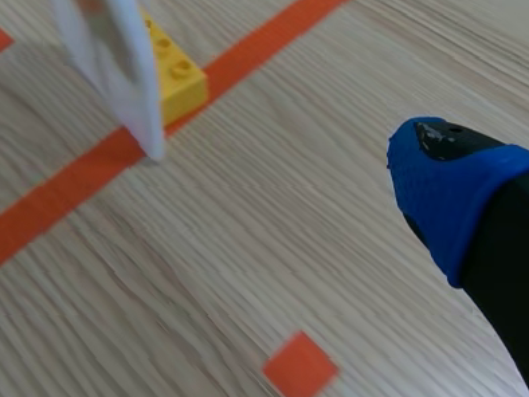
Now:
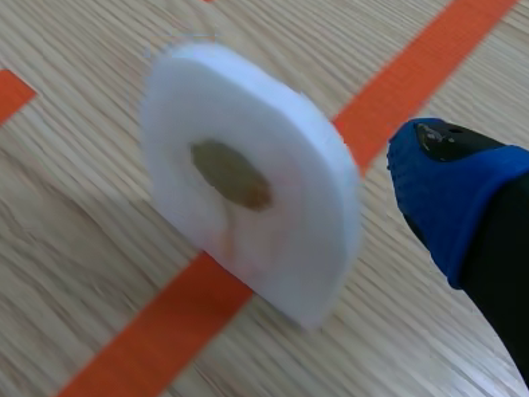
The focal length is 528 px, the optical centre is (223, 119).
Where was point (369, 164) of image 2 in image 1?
[230, 88]
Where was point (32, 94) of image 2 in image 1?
[12, 41]
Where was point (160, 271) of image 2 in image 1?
[79, 146]
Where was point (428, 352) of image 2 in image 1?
[245, 195]
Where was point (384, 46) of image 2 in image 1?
[260, 14]
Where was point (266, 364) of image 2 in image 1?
[138, 198]
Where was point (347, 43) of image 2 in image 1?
[233, 12]
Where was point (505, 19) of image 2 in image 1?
out of view
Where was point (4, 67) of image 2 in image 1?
out of view
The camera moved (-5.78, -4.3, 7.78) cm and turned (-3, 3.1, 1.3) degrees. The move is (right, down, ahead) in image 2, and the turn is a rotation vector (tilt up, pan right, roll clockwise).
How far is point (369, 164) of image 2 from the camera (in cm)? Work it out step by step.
Match in image 1: (230, 88)
Lens distortion: small
Without the rotation = (230, 88) rotated by (3, -3.1, -1.3) degrees = (200, 60)
Parallax in x = 200 − 369 = -169 px
Pixels from centre = 200 − 223 = -23 px
Depth = (focal length × move right − pixels from centre × move ahead) / parallax = (528 × (-5.78) − (-23) × 7.78) / (-169) = (-3051.84 − (-178.94)) / (-169) = -2872.9 / (-169) = 17.0 cm
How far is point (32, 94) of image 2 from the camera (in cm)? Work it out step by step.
Match in image 1: (12, 41)
Lens distortion: small
Without the rotation = (12, 41) rotated by (3, -3.1, -1.3) degrees = (-26, 16)
Parallax in y = 16 − 94 = -78 px
Pixels from centre = 16 − 119 = -103 px
Depth = (focal length × move down − pixels from centre × move ahead) / parallax = (528 × (-4.3) − (-103) × 7.78) / (-78) = (-2270.4 − (-801.34)) / (-78) = -1469.06 / (-78) = 18.8 cm
